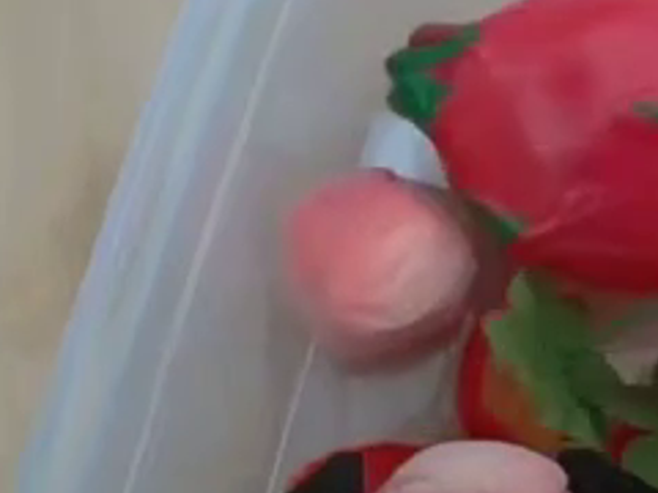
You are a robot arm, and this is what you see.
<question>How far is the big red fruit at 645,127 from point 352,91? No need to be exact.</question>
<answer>approximately 3 in</answer>
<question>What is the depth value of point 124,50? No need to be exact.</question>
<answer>approximately 7 in</answer>
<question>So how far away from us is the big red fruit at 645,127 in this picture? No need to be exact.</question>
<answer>approximately 5 in</answer>
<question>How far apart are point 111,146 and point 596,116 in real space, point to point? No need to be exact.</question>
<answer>approximately 4 in</answer>
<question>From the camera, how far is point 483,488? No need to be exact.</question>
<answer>approximately 3 in</answer>
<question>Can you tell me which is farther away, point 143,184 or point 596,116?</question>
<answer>point 143,184</answer>
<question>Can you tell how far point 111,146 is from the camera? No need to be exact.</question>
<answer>approximately 7 in</answer>
